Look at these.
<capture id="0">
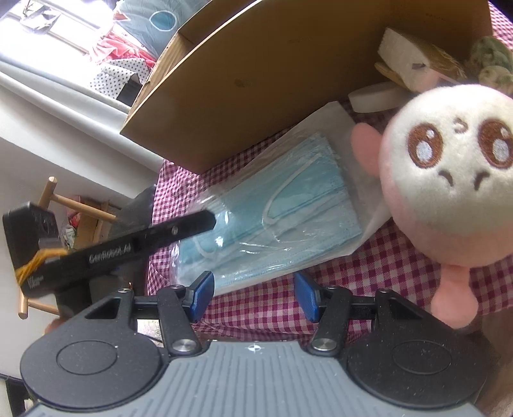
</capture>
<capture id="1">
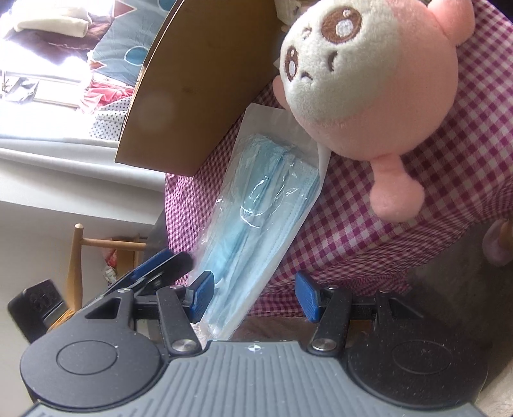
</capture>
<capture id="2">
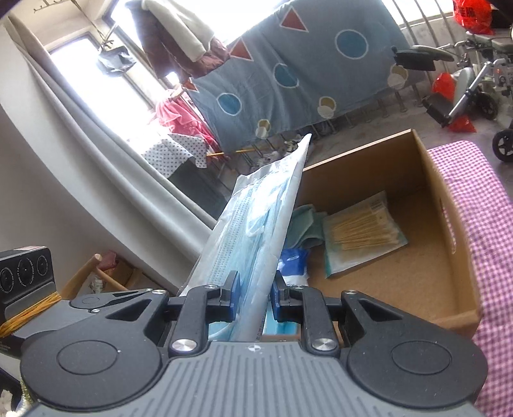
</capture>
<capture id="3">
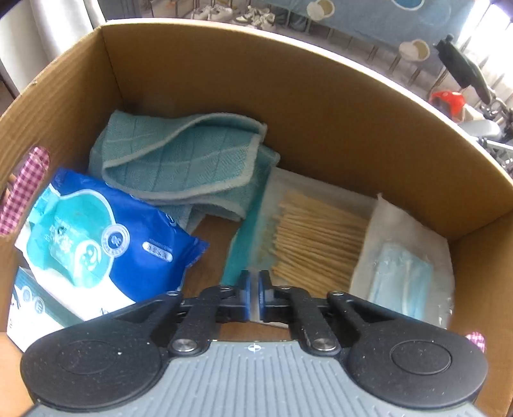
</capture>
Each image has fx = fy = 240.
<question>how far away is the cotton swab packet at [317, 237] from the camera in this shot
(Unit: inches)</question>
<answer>6.5</answer>
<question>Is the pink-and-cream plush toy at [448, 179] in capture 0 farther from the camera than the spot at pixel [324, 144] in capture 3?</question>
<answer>no</answer>
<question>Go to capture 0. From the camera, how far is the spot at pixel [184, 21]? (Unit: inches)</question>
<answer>48.3</answer>
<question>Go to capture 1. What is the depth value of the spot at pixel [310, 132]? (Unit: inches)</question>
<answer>4.1</answer>
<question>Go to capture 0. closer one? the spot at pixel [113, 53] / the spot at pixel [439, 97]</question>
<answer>spot at pixel [439, 97]</answer>
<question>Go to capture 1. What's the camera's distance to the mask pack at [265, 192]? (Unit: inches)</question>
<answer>6.8</answer>
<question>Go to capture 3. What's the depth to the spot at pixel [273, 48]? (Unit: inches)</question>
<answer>4.1</answer>
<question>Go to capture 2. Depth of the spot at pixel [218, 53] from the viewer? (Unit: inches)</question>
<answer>47.4</answer>
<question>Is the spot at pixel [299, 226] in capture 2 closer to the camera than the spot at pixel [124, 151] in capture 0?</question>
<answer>yes</answer>
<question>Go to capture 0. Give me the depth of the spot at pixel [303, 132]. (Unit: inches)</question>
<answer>7.3</answer>
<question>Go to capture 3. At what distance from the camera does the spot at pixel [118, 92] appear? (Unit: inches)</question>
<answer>6.4</answer>
